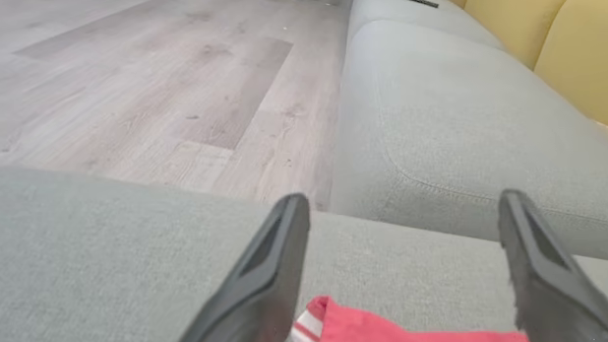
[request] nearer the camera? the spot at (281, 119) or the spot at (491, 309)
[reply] the spot at (491, 309)
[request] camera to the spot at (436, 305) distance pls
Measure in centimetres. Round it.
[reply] 34 centimetres
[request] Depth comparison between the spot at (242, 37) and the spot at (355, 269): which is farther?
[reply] the spot at (242, 37)
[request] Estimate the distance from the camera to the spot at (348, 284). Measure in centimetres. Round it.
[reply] 35 centimetres
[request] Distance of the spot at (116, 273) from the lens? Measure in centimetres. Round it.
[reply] 33 centimetres
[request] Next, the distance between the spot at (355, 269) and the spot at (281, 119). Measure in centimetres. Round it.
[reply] 122 centimetres
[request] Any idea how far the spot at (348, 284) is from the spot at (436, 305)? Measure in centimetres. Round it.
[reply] 6 centimetres
